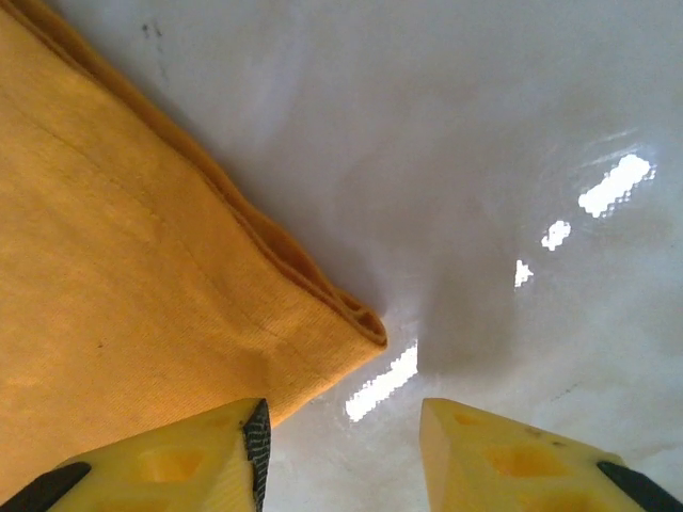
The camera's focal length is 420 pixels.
Q: Say the depth of the spot at pixel (387, 428).
A: Roughly 11 centimeters from the viewpoint.
Q: How far back from the lens is the spot at pixel (233, 184)?
A: It's about 9 centimeters away.
Q: Which of the spot at pixel (344, 424) and the spot at pixel (332, 315) is the camera farther from?
A: the spot at pixel (344, 424)
